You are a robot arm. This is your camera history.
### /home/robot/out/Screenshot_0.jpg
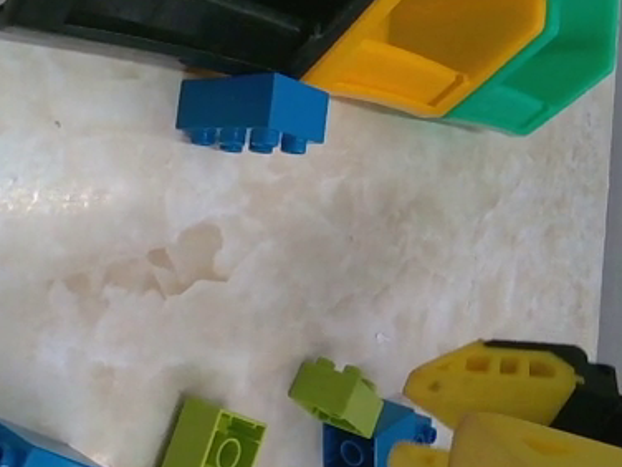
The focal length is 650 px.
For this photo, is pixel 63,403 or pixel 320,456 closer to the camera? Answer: Pixel 63,403.
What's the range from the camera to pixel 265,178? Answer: Approx. 29.1 centimeters.
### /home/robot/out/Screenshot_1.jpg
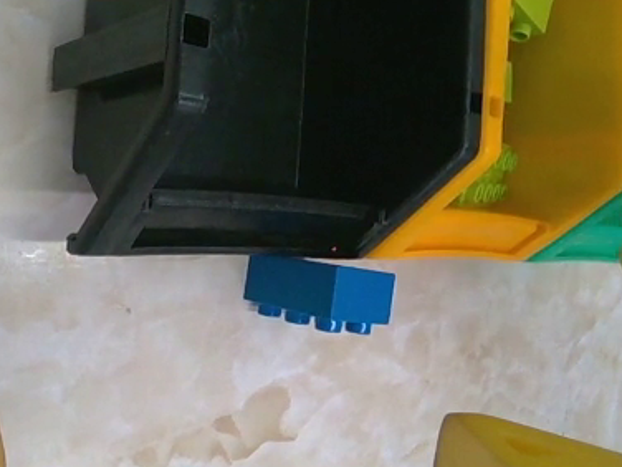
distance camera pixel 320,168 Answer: Approx. 26.4 centimeters.
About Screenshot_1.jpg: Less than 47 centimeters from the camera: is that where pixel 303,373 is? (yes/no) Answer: Yes.
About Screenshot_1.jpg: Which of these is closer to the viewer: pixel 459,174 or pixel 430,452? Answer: Pixel 459,174.
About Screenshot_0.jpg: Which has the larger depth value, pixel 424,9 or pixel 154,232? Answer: Pixel 424,9.
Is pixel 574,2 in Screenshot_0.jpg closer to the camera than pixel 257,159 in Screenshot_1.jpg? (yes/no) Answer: No.
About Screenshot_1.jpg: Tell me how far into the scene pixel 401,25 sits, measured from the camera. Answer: Approx. 23.9 centimeters.
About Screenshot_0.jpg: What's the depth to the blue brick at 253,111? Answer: Approx. 22.2 centimeters.
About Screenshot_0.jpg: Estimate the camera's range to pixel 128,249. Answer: Approx. 23.4 centimeters.
